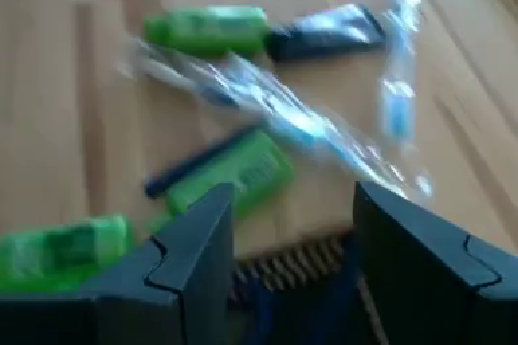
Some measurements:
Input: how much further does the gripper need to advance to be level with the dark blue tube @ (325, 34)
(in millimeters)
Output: 251 millimeters
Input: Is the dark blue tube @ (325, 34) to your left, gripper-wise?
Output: Nope
